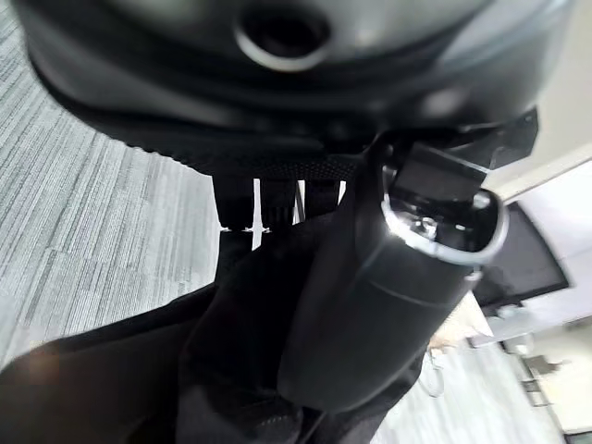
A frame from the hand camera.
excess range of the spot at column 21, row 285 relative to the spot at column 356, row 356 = 45.8 cm
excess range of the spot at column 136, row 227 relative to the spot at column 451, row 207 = 67.5 cm
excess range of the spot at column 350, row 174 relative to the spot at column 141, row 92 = 2.5 cm
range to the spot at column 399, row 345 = 6.1 cm
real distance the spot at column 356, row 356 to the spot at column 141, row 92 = 6.7 cm
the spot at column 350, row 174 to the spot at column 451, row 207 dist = 2.7 cm
